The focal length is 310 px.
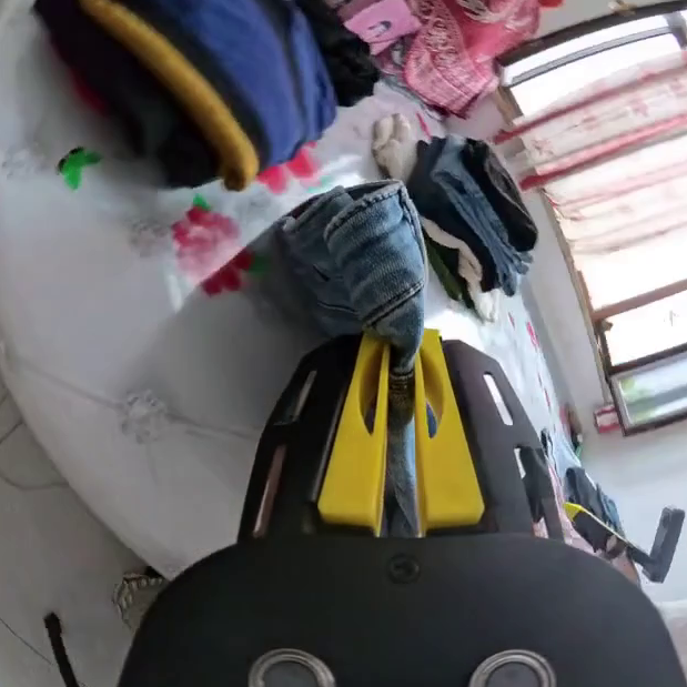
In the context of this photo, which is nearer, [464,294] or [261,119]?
[261,119]

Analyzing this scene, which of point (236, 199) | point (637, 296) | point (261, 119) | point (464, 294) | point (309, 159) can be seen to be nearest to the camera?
point (261, 119)

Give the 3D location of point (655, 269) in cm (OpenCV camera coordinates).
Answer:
(250.9, -59.4, 163.4)

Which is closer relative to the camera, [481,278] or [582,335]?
[481,278]

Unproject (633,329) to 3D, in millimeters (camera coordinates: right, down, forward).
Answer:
(2646, -99, 2044)

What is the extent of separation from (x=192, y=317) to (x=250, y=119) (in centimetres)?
17.2

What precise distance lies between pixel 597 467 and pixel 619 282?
1720 millimetres

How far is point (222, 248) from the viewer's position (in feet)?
0.975

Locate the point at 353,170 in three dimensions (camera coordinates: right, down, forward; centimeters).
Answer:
(0.7, -33.2, 54.9)

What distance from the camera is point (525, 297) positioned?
2.098 metres

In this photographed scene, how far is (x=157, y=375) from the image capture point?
22.0cm

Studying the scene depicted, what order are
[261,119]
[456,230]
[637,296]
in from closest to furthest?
[261,119], [456,230], [637,296]

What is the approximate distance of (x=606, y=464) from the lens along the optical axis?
79.78 inches

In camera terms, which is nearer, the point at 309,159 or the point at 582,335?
the point at 309,159

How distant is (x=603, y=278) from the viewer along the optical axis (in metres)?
1.942

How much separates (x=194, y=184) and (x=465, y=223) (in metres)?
0.589

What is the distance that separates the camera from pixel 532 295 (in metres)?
2.150

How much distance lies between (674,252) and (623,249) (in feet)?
1.737

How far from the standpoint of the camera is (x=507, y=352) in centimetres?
113.8

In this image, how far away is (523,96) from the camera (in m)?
1.607

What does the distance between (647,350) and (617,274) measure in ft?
3.170

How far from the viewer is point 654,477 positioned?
1.510 metres
